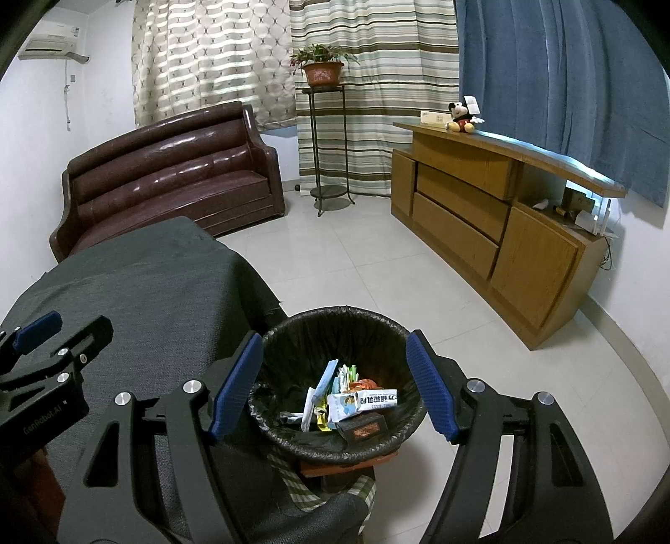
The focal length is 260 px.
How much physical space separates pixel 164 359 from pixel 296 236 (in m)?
1.441

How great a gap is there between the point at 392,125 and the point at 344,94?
1.401 feet

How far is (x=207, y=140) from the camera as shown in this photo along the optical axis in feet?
5.662

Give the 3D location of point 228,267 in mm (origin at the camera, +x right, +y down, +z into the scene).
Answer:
(-144, -5, 326)

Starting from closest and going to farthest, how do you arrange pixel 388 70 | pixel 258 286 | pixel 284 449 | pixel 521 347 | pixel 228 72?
1. pixel 284 449
2. pixel 258 286
3. pixel 521 347
4. pixel 388 70
5. pixel 228 72

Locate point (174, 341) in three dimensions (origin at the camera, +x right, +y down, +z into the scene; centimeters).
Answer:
(-16.5, 7.2, 22.1)

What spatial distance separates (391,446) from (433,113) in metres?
1.424

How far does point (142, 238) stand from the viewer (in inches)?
19.14

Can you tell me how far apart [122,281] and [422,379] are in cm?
44.5

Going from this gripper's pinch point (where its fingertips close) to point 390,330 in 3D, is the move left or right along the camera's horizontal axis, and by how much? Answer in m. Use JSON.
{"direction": "right", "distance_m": 0.078}

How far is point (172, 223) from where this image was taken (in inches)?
21.09

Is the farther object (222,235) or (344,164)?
(344,164)

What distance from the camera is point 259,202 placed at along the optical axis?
67.22 inches

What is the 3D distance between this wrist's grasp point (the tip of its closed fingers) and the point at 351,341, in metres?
0.282

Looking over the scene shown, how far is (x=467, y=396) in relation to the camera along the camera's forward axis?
0.221 feet

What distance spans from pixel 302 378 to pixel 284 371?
41mm

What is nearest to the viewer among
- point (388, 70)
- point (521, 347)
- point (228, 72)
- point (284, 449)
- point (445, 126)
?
point (284, 449)

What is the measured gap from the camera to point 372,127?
1718 mm

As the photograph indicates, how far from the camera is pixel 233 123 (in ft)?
5.828

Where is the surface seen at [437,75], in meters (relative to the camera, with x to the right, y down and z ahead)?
(0.703, -1.361, 1.304)

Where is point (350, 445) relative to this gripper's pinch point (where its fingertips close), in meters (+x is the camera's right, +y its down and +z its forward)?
(0.015, 0.160, 0.115)

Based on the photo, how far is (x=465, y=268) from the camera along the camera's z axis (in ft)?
3.652

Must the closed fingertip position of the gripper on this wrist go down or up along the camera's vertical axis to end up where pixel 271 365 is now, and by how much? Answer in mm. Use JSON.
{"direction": "down", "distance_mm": 93}

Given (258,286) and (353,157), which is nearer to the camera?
(258,286)

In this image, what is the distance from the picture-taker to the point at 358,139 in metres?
1.788

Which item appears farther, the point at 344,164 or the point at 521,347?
the point at 344,164

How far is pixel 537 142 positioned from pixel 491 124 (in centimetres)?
33.0
